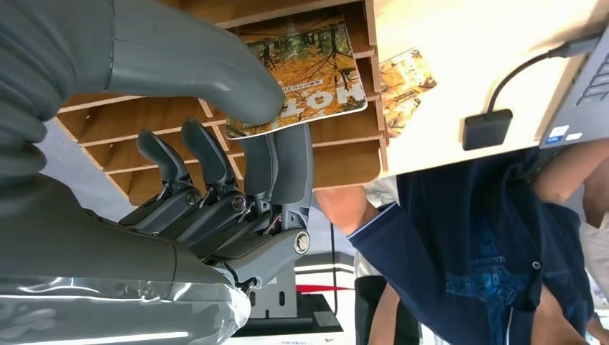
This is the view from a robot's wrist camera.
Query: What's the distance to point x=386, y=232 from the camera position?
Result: 46.5 cm
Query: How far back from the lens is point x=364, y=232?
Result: 46.6 cm
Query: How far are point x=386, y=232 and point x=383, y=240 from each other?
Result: 1.3 cm
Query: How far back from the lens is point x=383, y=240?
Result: 46.6 cm
